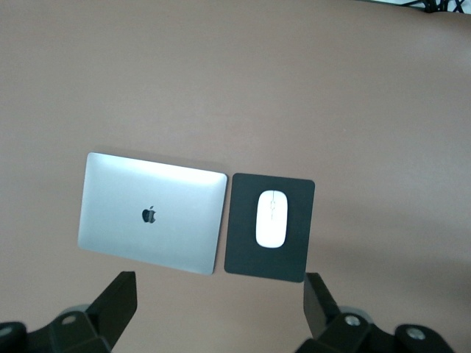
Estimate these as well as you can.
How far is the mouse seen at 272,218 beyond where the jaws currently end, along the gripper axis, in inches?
15.2 inches
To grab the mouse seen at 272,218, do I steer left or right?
right
